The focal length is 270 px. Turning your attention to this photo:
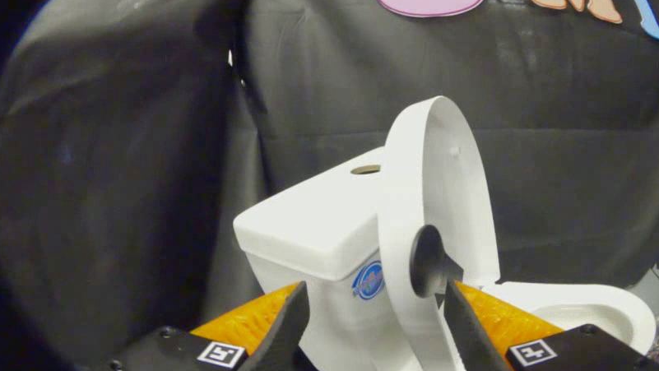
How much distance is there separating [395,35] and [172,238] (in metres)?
0.650

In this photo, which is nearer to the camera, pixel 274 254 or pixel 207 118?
pixel 274 254

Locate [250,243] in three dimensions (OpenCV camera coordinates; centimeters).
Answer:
(-7.7, 6.2, 24.4)

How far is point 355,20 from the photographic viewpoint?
0.529 m

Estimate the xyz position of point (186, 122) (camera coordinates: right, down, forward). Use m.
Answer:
(-0.264, -0.124, 0.426)

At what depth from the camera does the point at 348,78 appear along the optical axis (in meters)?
0.583

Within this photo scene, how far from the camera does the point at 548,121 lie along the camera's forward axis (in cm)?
48.2

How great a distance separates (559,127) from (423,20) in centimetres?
45.8

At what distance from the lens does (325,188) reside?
1.001 feet

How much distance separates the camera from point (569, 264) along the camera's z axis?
0.580 m

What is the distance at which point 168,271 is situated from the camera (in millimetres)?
369

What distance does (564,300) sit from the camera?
1.063 ft

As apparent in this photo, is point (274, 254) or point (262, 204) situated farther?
point (262, 204)

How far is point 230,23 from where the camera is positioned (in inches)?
19.92

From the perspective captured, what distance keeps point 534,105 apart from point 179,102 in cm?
75.9

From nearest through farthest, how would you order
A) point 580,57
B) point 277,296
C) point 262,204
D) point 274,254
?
1. point 277,296
2. point 274,254
3. point 262,204
4. point 580,57

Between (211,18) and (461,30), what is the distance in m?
0.560

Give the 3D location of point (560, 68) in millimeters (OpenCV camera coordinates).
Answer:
(542, -339, 413)

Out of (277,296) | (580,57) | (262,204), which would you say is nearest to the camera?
(277,296)

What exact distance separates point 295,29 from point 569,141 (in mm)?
773

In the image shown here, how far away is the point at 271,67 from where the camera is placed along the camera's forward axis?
1.914 ft

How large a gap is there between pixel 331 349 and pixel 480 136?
58.2 cm

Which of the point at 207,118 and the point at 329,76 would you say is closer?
the point at 207,118
